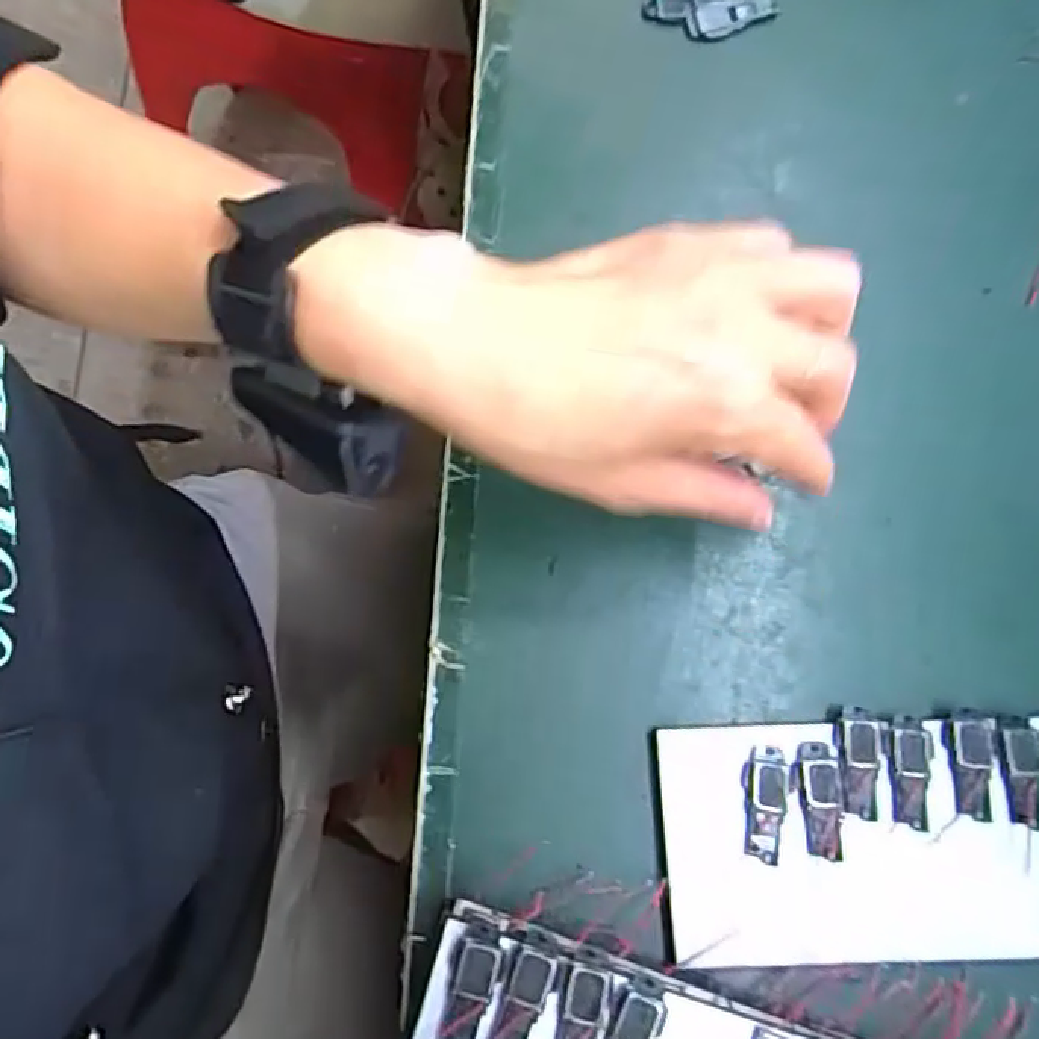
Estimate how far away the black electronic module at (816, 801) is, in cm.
30.5
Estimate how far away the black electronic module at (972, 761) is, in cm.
30.6
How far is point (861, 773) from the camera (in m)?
0.304
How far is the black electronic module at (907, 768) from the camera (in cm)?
30.7
